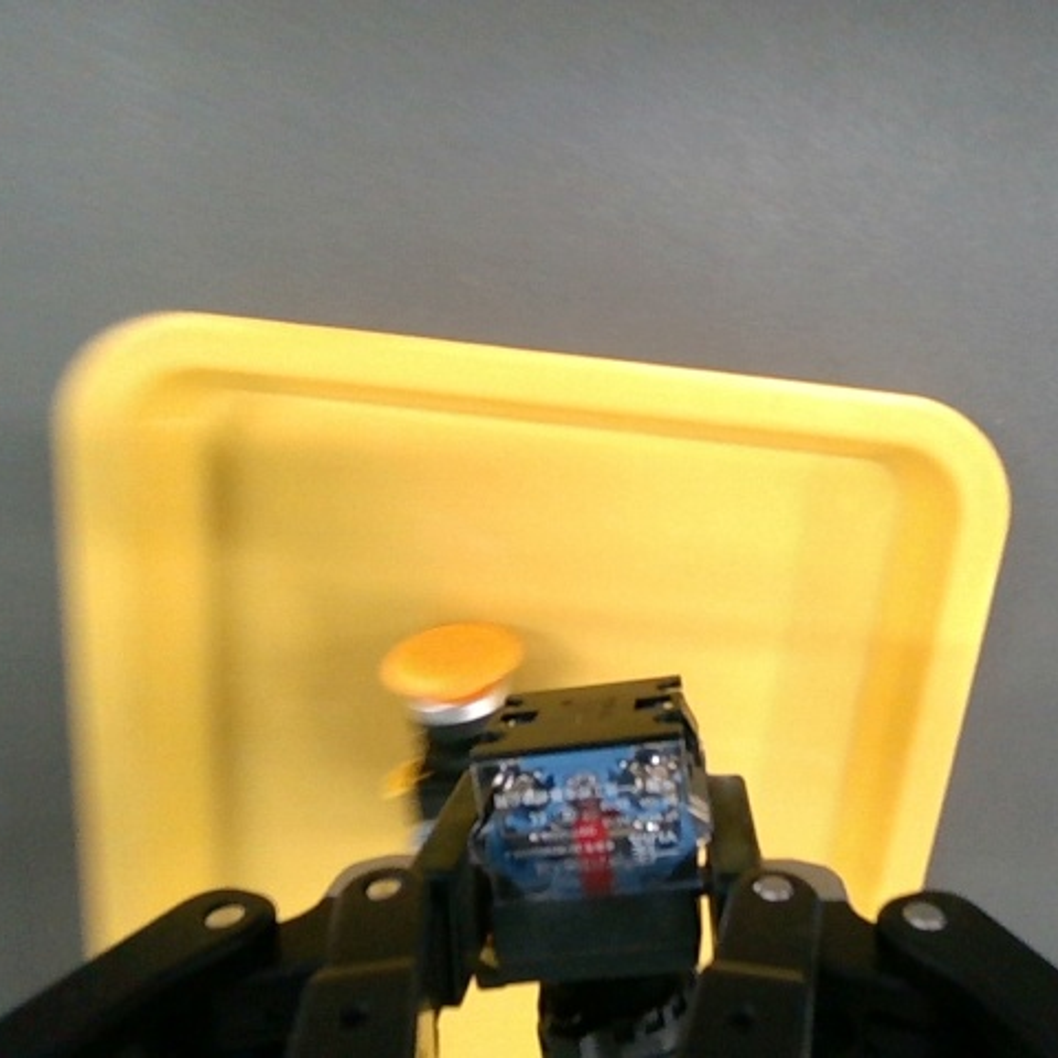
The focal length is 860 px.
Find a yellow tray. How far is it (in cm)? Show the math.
Position in the image: (289, 497)
Opposite edges: (69, 632), (990, 593)
Apparent size = sqrt((990 - 69)**2 + (632 - 593)**2) = 922 px
Actual size ~ 27.2 cm
Depth = focal length * actual size / apparent size = 860 * 27.2 / 922 = 25.4 cm
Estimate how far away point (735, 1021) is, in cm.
8.4
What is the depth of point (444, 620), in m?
0.279
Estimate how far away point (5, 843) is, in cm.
29.5
